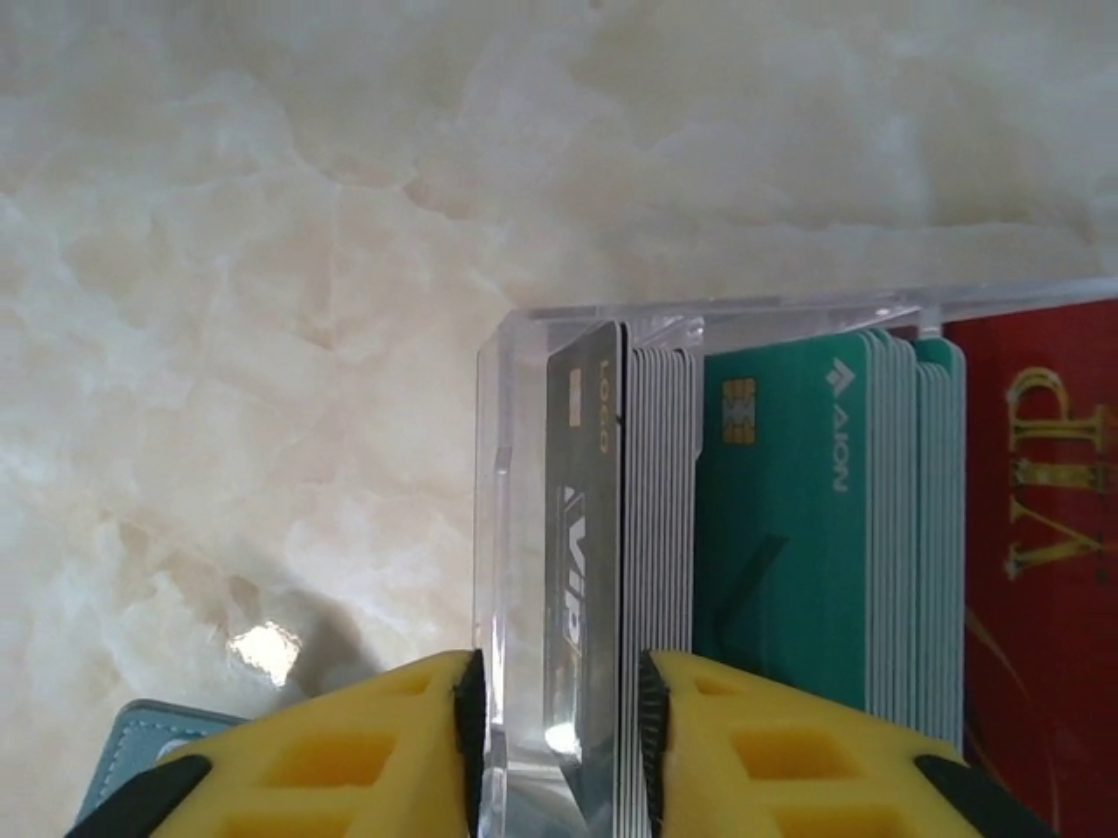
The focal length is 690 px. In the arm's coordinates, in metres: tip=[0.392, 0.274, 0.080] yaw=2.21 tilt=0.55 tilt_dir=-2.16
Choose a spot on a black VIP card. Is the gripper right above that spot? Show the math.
Black VIP card: at (582, 524)
Going straight down, the gripper lands at: (584, 653)
Error right in the image ≈ -0.001 m
Error up in the image ≈ 0.020 m
Image right, in the arm's axes = (cos(yaw), sin(yaw)) = (cos(2.21), sin(2.21)) = (-0.597, 0.803)
Image up, in the arm's axes = (-sin(yaw), cos(yaw)) = (-0.803, -0.597)
Move = error right × image right + error up × image up = -0.001 × (-0.597, 0.803) + 0.020 × (-0.803, -0.597) = (-0.015, -0.013) m
New position = tip + move = (0.392, 0.274) + (-0.015, -0.013) = (0.377, 0.261) m
Distance to move = √((-0.015)² + (-0.013)²) = 0.01985 m
Lined up (within 0.02 m)? 0.01985 < 0.02, so yes
